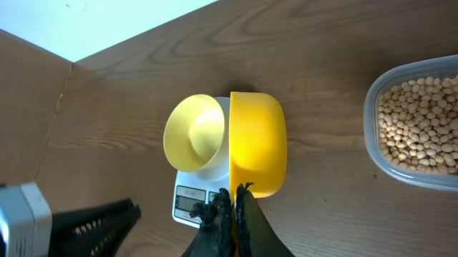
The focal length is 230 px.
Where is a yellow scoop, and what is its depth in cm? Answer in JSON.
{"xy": [256, 116], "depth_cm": 11.4}
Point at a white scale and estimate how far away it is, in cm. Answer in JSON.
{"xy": [199, 184], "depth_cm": 38.8}
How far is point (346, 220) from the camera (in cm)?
27.9
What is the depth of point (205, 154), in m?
0.374
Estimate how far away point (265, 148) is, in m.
0.110
